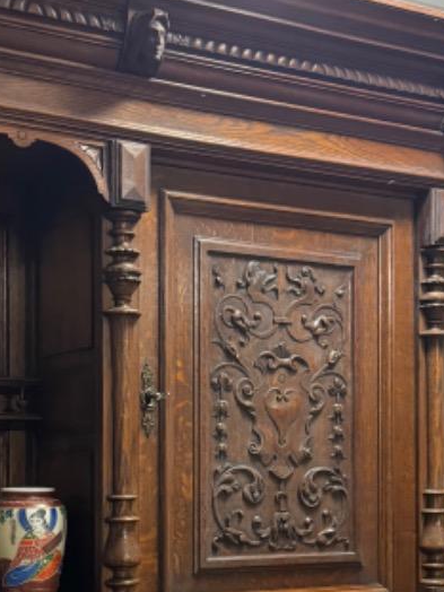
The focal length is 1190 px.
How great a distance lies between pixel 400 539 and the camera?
206 centimetres

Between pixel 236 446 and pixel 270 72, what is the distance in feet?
1.99

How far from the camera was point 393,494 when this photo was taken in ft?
6.78

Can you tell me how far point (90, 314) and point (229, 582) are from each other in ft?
1.58

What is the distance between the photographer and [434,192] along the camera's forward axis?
216cm

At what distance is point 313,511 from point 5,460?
1.78 feet

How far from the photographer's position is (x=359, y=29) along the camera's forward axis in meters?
2.01

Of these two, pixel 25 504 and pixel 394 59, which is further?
pixel 394 59

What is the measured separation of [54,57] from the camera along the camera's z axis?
1789 millimetres

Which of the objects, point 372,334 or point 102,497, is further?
point 372,334

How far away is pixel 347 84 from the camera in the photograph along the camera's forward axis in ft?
6.73

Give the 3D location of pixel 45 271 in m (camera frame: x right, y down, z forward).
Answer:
(-0.31, -0.04, 2.08)

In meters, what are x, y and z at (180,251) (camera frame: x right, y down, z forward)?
(-0.07, -0.07, 1.91)

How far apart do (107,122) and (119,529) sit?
61cm

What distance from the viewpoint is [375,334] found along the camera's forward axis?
2096 mm

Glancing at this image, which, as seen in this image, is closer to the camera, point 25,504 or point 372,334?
point 25,504

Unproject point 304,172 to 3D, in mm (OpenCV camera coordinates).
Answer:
(138, -205, 2038)

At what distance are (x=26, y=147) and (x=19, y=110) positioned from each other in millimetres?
86

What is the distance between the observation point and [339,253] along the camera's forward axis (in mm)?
2081

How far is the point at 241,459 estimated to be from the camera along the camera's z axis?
192 cm

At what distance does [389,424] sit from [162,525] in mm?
487
